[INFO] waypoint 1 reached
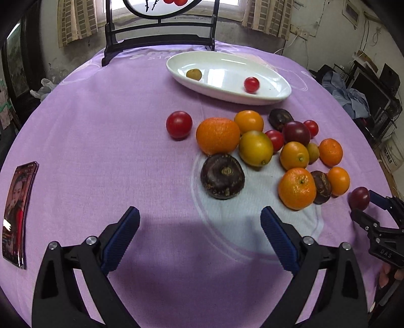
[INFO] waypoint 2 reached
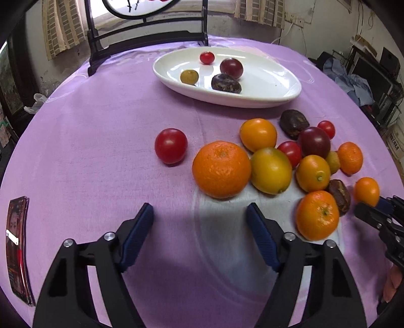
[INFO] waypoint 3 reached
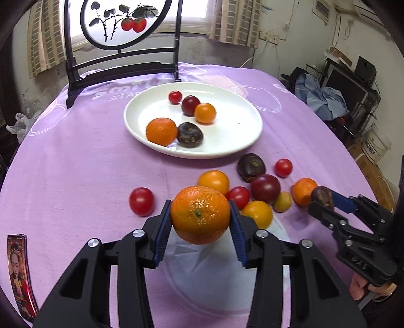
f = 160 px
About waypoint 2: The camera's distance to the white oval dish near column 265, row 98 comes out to 149 millimeters.
